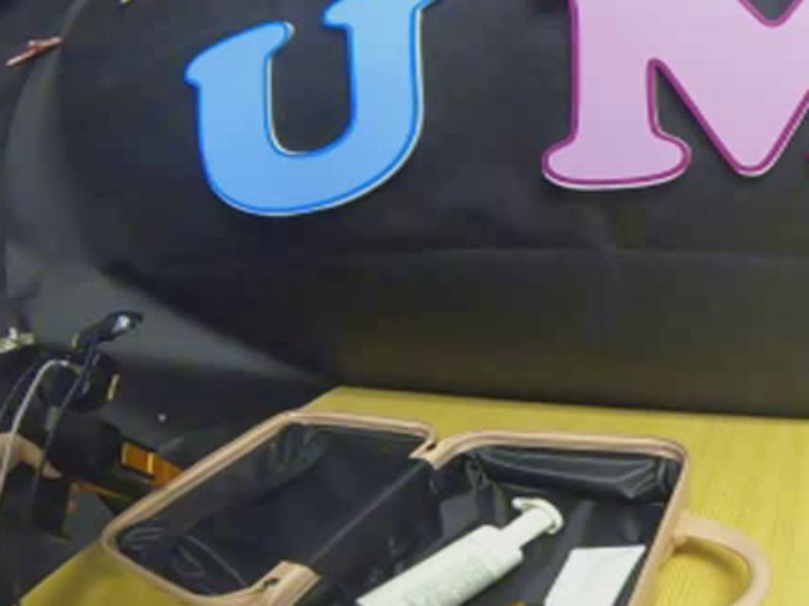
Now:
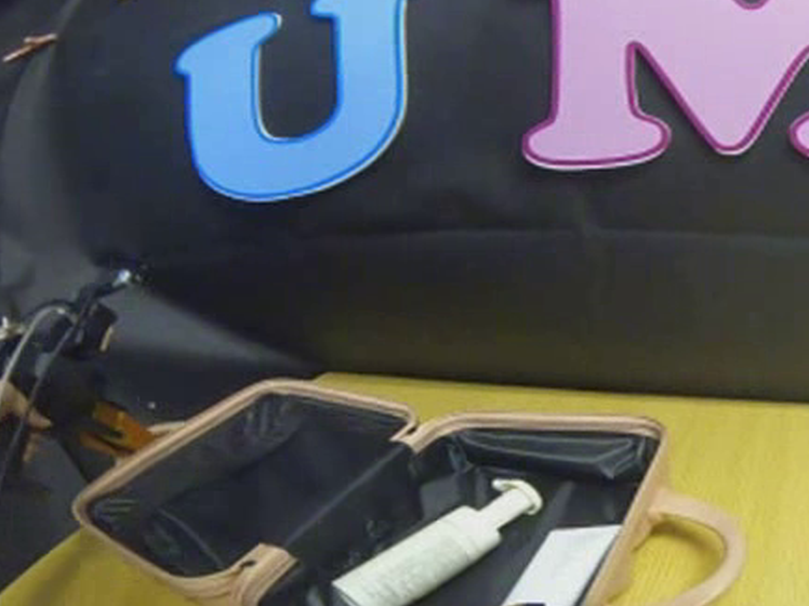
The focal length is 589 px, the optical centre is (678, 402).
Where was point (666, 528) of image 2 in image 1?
[689, 549]
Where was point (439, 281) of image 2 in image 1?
[457, 297]
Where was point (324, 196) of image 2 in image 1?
[340, 211]
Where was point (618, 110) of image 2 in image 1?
[639, 129]
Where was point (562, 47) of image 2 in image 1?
[582, 63]
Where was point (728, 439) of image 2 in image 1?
[746, 459]
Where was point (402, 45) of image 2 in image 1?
[418, 58]
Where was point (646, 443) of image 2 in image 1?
[667, 465]
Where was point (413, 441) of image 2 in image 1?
[433, 458]
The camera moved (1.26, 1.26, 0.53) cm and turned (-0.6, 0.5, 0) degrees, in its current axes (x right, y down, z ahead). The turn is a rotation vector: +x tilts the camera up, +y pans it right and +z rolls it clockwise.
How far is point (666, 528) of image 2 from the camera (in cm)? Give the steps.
In image 1: (689, 549)
Lens distortion: too large to triangulate
Depth ≈ 44.8 cm
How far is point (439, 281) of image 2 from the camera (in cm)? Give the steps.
In image 1: (457, 297)
Lens distortion: too large to triangulate
Depth ≈ 56.1 cm
